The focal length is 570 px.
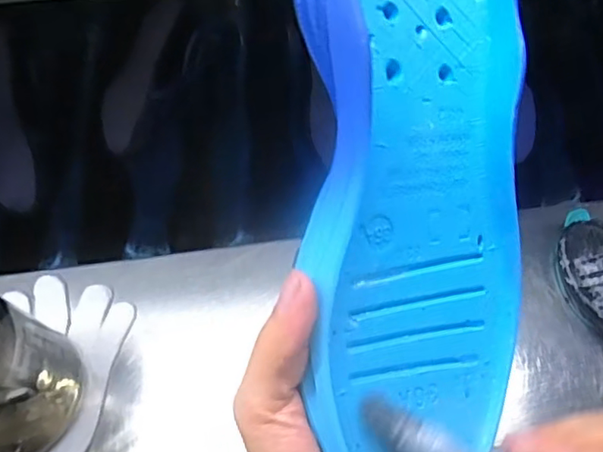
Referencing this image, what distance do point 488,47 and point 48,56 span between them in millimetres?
684

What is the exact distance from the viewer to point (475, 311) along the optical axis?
230 millimetres

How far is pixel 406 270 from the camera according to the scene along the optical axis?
0.22m

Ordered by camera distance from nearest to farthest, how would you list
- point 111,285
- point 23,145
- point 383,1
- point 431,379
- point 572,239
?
point 383,1, point 431,379, point 572,239, point 111,285, point 23,145

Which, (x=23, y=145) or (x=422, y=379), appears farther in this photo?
(x=23, y=145)

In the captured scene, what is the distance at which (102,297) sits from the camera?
1.902 ft

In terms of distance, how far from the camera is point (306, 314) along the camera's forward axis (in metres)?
0.19

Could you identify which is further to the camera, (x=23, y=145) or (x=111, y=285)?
(x=23, y=145)

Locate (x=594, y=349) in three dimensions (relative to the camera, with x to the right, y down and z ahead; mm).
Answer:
(268, 112, 486)

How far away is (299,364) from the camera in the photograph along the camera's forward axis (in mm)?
202

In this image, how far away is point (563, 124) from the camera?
654 mm

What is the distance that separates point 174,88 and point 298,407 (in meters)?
0.53

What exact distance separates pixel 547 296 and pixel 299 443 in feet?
1.28

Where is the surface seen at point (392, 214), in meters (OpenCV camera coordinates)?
(0.036, -0.004, 0.214)

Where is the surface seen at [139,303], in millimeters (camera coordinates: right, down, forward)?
(-149, 75, 578)

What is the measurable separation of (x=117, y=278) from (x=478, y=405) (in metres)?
0.44

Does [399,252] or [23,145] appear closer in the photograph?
[399,252]

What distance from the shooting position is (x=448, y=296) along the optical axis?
0.23 meters

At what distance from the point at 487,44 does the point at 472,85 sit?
0.02 metres

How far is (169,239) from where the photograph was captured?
2.176 feet

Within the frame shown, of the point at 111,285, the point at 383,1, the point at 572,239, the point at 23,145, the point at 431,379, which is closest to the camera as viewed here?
the point at 383,1

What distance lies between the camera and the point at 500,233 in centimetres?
22.6

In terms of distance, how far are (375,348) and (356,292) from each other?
0.02 meters
